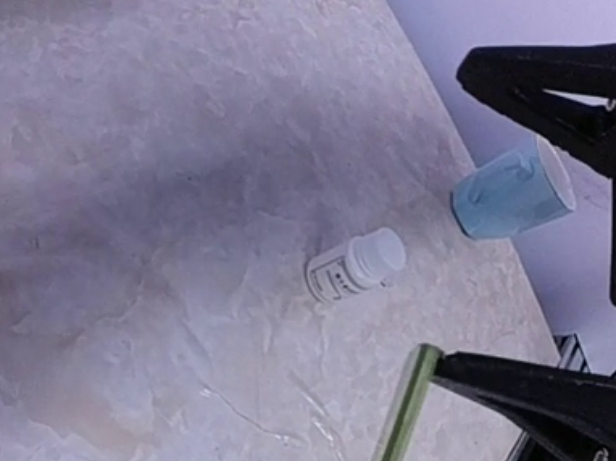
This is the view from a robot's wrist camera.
To touch the white bottle seen at column 363, row 263, would the camera have to travel farther than the pale blue ceramic mug is from it?
A. no
B. yes
A

For the pale blue ceramic mug to be deleted by the crop, which half of the frame should be trimmed off, right or left?
A. left
B. right
B

If someone blew on the pale blue ceramic mug from the side facing the middle of the photo, which way would it drift in the image, right or left?
A. left
B. right
B

